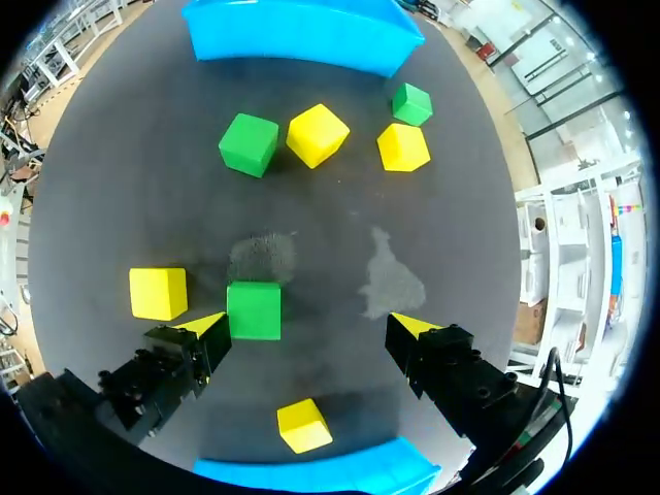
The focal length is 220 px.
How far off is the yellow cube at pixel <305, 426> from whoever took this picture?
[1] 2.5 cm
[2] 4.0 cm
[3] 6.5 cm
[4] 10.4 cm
4
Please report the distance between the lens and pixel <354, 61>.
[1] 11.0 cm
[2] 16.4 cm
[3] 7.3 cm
2
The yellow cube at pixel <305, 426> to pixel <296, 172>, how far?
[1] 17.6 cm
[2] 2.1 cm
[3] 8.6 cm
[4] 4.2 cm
1
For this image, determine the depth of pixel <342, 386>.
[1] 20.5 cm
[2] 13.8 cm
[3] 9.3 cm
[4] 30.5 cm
2
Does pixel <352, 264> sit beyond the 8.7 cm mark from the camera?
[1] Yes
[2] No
1
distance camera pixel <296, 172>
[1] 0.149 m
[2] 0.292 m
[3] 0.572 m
1
